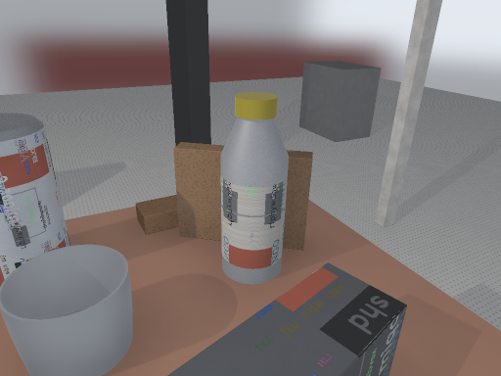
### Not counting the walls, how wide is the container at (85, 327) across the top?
~6.6 cm

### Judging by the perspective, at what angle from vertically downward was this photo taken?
~65°

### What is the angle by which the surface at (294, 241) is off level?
~90°

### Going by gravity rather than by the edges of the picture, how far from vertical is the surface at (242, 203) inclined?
~0°

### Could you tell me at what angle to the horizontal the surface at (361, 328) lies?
~0°

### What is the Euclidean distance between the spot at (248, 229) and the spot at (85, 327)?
~12.3 cm

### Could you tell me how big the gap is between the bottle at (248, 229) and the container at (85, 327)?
~7.9 cm

